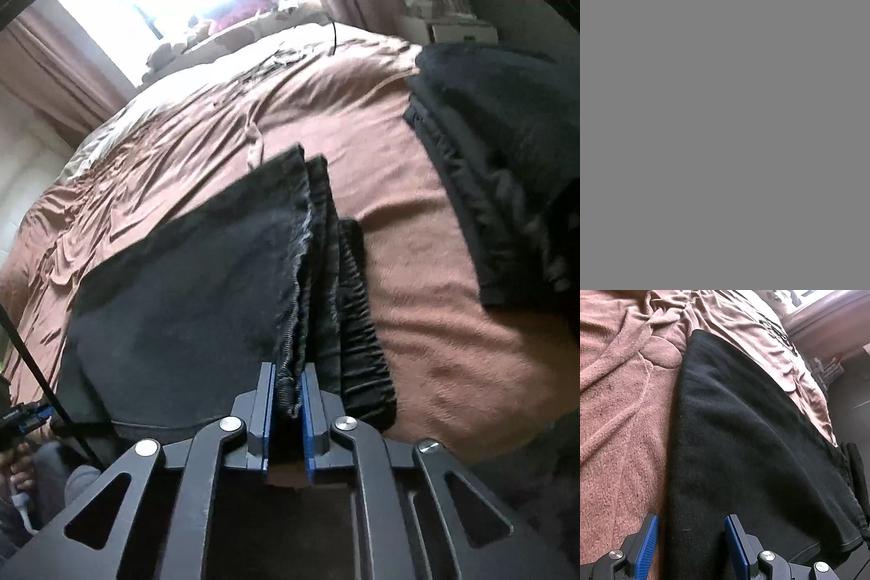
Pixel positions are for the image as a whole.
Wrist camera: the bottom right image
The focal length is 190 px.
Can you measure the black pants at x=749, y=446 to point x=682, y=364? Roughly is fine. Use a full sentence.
The black pants at x=749, y=446 and point x=682, y=364 sit about 4 inches from each other.
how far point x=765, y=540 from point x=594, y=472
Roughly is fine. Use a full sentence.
The distance separating point x=765, y=540 and point x=594, y=472 is roughly 6 inches.
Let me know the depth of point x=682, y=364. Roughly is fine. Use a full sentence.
The image puts point x=682, y=364 at a depth of 7 inches.
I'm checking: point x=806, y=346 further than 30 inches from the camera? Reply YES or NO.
YES.
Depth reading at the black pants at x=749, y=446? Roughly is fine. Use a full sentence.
Looking through the camera, the black pants at x=749, y=446 are about 7 inches away.
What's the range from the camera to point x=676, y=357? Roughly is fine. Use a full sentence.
From the lens, point x=676, y=357 is about 8 inches away.
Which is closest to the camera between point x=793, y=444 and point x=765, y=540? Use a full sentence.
Between point x=793, y=444 and point x=765, y=540, the one closer to the camera is point x=765, y=540.
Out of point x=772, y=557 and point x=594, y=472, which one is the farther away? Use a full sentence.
Of point x=772, y=557 and point x=594, y=472, the one farther from the camera is point x=594, y=472.
